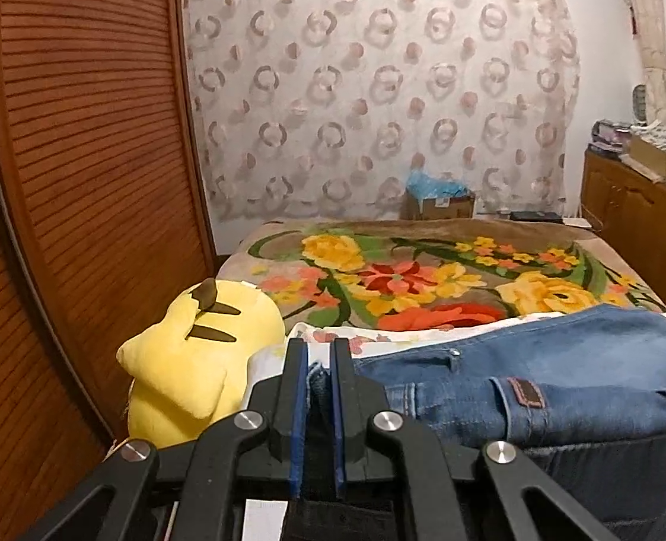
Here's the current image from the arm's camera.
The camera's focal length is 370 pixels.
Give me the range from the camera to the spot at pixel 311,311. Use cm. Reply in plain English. Looking through the camera, the spot at pixel 311,311 is about 92.4cm away.
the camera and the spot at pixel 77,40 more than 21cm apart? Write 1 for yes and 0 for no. 1
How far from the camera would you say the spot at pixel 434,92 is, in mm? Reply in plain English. From the viewpoint of this photo, the spot at pixel 434,92 is 1767mm away.
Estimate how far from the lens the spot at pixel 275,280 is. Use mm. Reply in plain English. The spot at pixel 275,280 appears at a camera distance of 1051mm.
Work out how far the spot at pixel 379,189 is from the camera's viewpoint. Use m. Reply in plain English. The spot at pixel 379,189 has a depth from the camera of 2.034m.
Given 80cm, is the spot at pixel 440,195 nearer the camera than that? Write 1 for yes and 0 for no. 0
